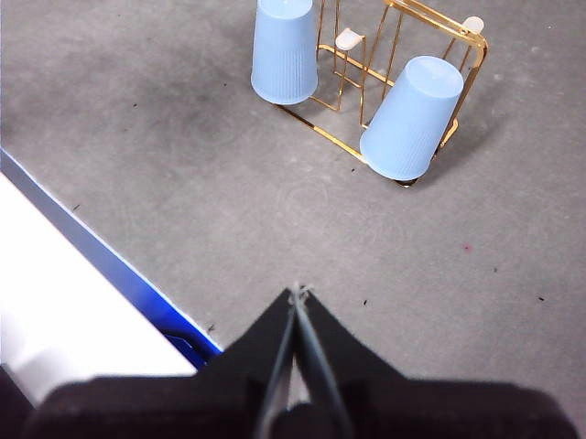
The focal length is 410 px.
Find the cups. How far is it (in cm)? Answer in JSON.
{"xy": [285, 49], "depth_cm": 43.0}
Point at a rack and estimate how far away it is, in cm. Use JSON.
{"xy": [431, 19], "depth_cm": 37.0}
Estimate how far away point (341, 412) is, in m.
0.071
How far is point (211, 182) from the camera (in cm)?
49.2
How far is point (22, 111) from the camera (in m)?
0.530
